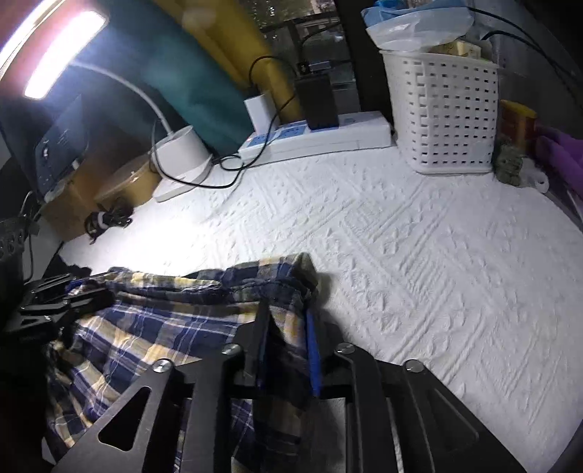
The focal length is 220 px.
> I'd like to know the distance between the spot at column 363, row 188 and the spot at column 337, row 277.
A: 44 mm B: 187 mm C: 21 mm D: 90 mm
D: 90 mm
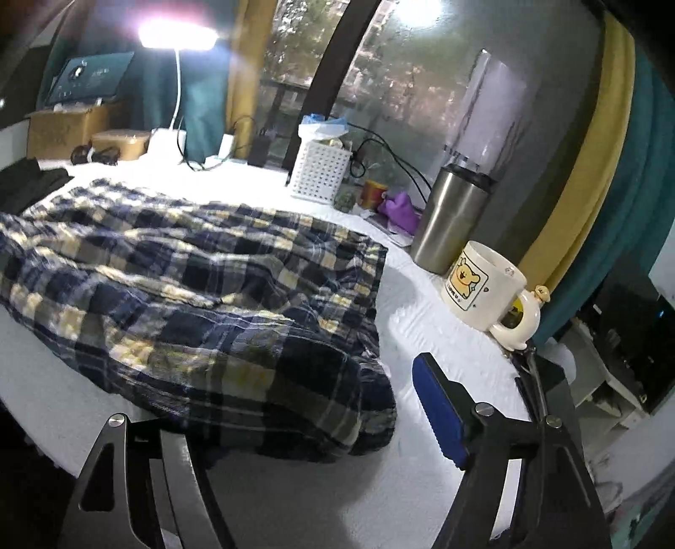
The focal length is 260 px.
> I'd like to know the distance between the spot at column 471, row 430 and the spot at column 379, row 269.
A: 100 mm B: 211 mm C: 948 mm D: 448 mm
B: 211 mm
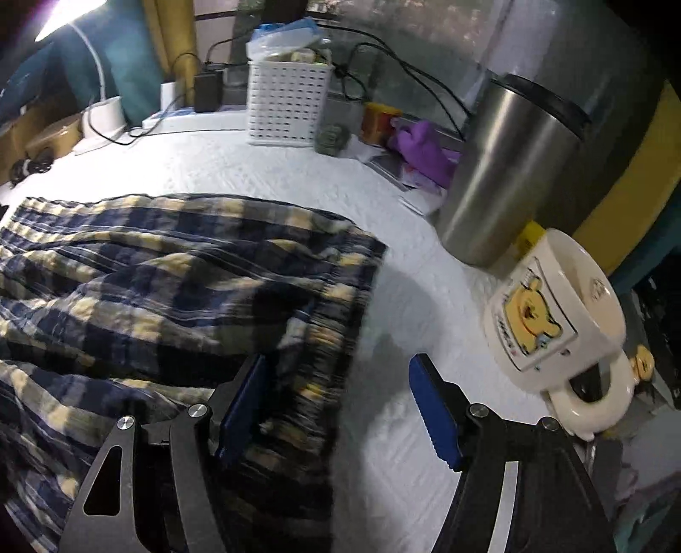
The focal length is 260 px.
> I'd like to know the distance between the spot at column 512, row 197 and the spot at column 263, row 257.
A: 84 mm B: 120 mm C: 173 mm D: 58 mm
C: 173 mm
